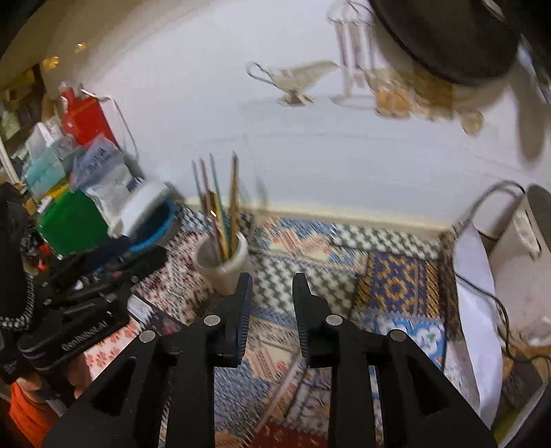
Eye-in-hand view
Between pixel <317, 97> and pixel <124, 219>, the lens is nearest to pixel <317, 97>.
Pixel <390, 235> appears at a camera distance of 367 mm.
The camera depth at pixel <394, 229> is 366 mm.
Pixel <287, 143> and pixel <390, 235> sit about 261 mm from each other.
Pixel <394, 229> and pixel <317, 97> are 281 mm apart.
